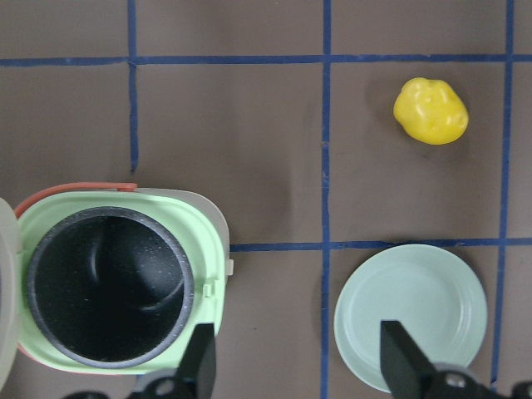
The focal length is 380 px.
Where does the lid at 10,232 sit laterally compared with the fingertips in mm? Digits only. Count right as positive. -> -220
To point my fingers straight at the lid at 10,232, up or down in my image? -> up
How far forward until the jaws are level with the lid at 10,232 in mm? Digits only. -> 151
